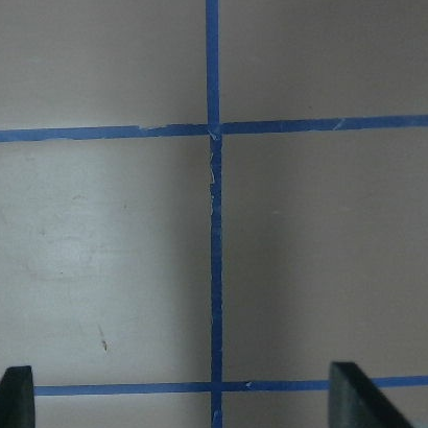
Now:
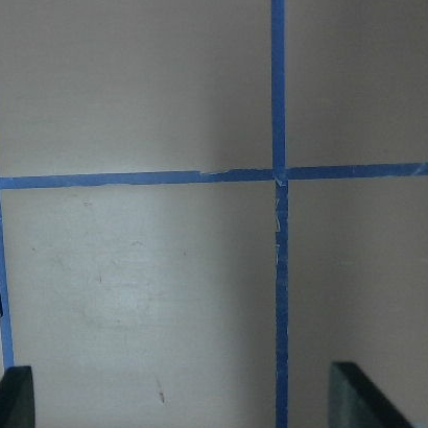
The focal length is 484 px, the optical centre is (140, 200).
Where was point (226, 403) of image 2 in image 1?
[165, 348]
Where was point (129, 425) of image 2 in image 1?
[74, 374]
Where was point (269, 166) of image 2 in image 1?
[204, 121]
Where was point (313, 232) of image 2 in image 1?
[245, 184]
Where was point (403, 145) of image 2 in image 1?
[325, 102]
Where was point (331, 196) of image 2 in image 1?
[261, 150]
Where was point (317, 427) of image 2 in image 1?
[250, 367]
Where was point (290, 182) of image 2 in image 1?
[224, 136]
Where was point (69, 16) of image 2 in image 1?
out of view
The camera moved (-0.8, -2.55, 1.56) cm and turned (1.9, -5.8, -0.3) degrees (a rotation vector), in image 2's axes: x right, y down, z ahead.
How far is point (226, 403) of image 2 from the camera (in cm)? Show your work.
Same point in image 1: (165, 348)
Lens distortion: small
Corrected for the turn = (165, 348) rotated by (-1.9, 5.8, 0.3) degrees = (214, 368)
Disparity in y = 368 − 403 = -35 px
Pixels from centre = 368 − 200 = 168 px
Depth = (focal length × move down − pixels from centre × move ahead) ÷ disparity = (484 × (-2.55) − 168 × 1.56) ÷ (-35) = (-1234.2 − 262.08) ÷ (-35) = -1496.28 ÷ (-35) = 42.8 cm
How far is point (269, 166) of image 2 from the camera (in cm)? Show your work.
Same point in image 1: (204, 121)
Lens distortion: small
Corrected for the turn = (204, 121) rotated by (-1.9, 5.8, 0.3) degrees = (255, 137)
Disparity in y = 137 − 166 = -29 px
Pixels from centre = 137 − 200 = -63 px
Depth = (focal length × move down − pixels from centre × move ahead) ÷ disparity = (484 × (-2.55) − (-63) × 1.56) ÷ (-29) = (-1234.2 − (-98.28)) ÷ (-29) = -1135.92 ÷ (-29) = 39.2 cm
